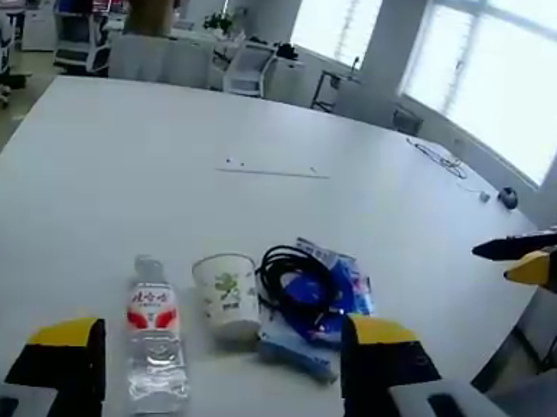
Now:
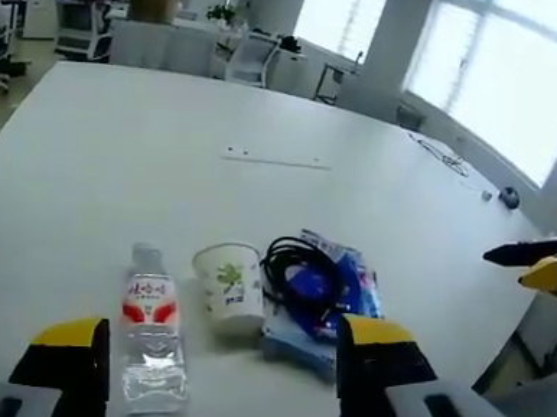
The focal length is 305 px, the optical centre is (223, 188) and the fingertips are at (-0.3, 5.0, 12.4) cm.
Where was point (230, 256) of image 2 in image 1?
[226, 265]
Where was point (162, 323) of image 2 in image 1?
[164, 329]
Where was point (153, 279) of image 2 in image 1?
[155, 288]
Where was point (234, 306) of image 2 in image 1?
[231, 312]
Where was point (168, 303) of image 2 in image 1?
[169, 310]
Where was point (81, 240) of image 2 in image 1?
[85, 252]
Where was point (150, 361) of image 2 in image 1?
[153, 363]
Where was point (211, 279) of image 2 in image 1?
[209, 287]
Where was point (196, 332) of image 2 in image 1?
[197, 337]
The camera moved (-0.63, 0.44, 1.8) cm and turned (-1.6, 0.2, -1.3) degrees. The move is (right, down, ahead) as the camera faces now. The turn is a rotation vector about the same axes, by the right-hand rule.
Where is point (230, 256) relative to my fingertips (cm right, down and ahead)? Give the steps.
In image 1: (226, 265)
Lens distortion: small
Corrected for the turn = (226, 265) rotated by (1.6, -0.2, 1.3) degrees = (223, 256)
Disparity in x = 223 - 230 = -7 px, too small to triangulate
Depth by eye ≈ 29.7 cm
Right of the camera = (x - centre x) * depth / focal length = (230 - 223) * 29.7 / 305 = 0.7 cm
Down from the camera = (y - centre y) * depth / focal length = (256 - 188) * 29.7 / 305 = 6.6 cm
Offset = (right, down, depth) - fingertips = (0.7, 6.6, 29.7) - (-0.3, 5.0, 12.4) = (1.0, 1.6, 17.3) cm
Would closing now pinch that exact spot? no
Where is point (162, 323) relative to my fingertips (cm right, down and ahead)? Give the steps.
In image 1: (164, 329)
Lens distortion: too large to triangulate
Depth by eye ≈ 22.1 cm
Right of the camera ≈ -4.9 cm
Down from the camera ≈ 10.7 cm
Offset = (right, down, depth) - fingertips = (-4.9, 10.7, 22.1) - (-0.3, 5.0, 12.4) = (-4.6, 5.7, 9.7) cm
Would closing now pinch that exact spot? no
